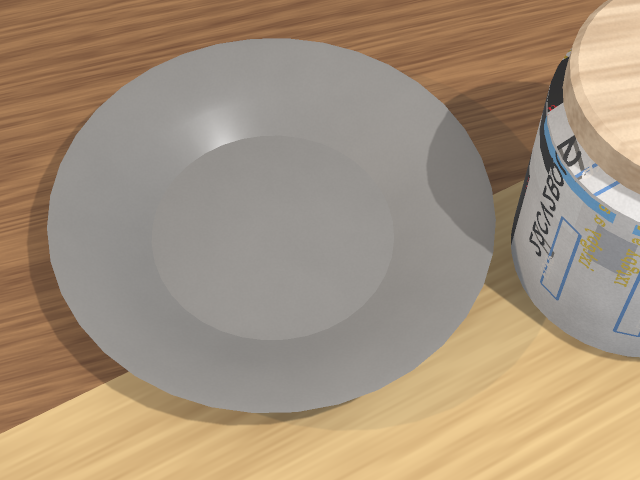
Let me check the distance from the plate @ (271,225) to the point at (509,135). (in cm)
About 9.6cm
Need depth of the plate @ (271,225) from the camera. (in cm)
About 42.7cm
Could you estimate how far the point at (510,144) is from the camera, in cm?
About 45.2cm
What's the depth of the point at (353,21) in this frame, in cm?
About 48.3cm
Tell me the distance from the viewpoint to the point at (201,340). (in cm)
About 39.8cm
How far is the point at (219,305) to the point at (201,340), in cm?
About 1.6cm
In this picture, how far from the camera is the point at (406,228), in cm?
About 42.4cm
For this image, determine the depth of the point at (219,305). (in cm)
About 41.0cm
